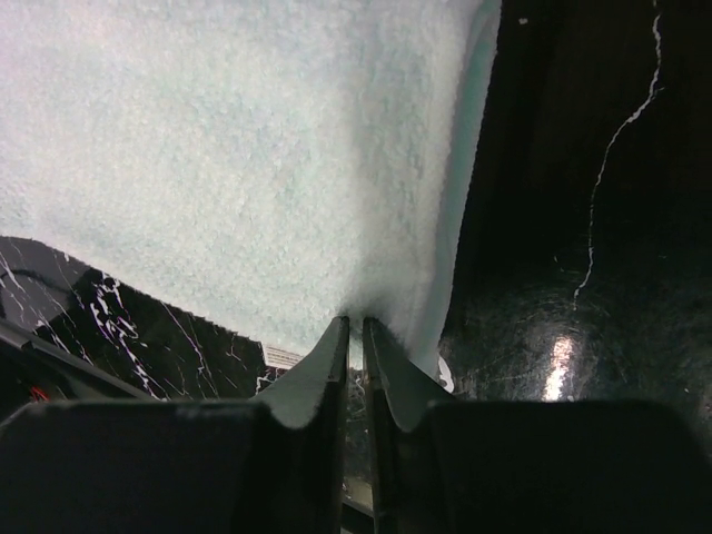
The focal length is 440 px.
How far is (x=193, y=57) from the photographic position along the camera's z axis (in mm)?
118

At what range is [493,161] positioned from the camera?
106 millimetres

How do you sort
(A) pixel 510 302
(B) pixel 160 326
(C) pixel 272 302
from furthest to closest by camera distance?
(B) pixel 160 326
(C) pixel 272 302
(A) pixel 510 302

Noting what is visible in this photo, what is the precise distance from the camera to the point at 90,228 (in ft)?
0.607

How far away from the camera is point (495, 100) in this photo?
98 mm

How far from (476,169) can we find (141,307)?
21.4 centimetres

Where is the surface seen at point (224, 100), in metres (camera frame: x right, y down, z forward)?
(-0.038, -0.048, 0.120)

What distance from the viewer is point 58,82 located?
150mm

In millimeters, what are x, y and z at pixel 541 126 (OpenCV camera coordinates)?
(40, -32, 96)

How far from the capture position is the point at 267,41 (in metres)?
0.105

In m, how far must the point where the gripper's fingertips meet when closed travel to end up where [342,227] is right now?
0.043

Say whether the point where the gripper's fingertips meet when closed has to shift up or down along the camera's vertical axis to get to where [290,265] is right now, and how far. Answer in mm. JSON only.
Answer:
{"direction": "up", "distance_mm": 21}

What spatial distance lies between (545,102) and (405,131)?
31mm

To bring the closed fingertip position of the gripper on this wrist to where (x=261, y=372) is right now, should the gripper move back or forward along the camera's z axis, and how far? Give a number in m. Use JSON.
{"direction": "forward", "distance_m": 0.071}

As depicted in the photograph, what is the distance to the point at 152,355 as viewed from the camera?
0.280m

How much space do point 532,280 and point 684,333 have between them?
37 millimetres

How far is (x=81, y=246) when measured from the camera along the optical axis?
198mm

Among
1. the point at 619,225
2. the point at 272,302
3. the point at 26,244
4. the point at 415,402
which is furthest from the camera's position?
the point at 26,244

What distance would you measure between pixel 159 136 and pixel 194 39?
3.7cm

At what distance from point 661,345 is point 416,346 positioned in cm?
6.6

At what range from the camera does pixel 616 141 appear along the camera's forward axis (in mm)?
91

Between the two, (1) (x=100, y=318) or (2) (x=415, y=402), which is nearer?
(2) (x=415, y=402)

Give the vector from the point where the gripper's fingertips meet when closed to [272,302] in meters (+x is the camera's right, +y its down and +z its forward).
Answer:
(-0.029, -0.009, 0.002)

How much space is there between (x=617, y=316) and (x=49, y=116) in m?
0.202

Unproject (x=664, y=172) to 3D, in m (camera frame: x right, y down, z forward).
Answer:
(0.063, -0.021, 0.090)

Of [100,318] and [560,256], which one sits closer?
[560,256]

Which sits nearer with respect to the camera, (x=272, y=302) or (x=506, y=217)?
(x=506, y=217)
